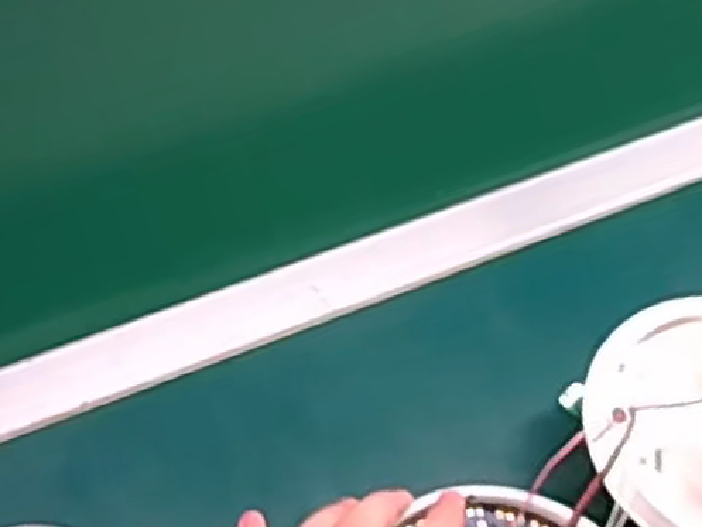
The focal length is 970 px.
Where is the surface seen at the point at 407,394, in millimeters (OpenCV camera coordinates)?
(26, 72, 554)

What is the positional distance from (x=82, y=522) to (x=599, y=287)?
323 millimetres

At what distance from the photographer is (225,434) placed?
520 millimetres

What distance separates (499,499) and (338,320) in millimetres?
140

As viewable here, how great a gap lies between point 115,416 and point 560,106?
191.3 centimetres

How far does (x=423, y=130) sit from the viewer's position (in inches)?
90.28

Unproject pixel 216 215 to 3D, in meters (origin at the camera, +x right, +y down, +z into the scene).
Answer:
(-0.284, -0.098, 2.048)

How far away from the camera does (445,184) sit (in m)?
2.317

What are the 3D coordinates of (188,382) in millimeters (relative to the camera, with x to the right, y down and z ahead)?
(-89, 65, 533)

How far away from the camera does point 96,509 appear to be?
0.476 meters

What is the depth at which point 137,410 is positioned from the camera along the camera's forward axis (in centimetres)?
51.5

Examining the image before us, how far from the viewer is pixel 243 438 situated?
522 millimetres

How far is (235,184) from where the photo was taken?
208.7cm

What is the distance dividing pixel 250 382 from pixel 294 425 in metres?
0.034

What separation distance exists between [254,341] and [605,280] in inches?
7.97

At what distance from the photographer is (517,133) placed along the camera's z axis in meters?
2.322

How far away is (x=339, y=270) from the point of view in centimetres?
59.5
